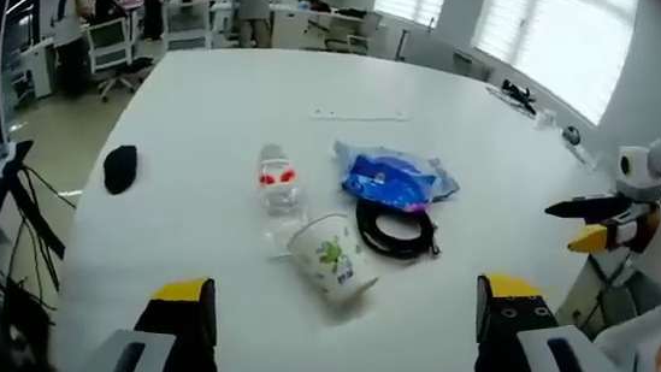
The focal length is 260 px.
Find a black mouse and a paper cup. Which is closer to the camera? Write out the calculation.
Black mouse: at (127, 160), depth ≈ 29.3 cm
Paper cup: at (328, 253), depth ≈ 23.5 cm
Comparison: 23.5 < 29.3
Closer: paper cup
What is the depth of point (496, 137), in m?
0.744
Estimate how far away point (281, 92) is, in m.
0.626
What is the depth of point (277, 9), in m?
2.559
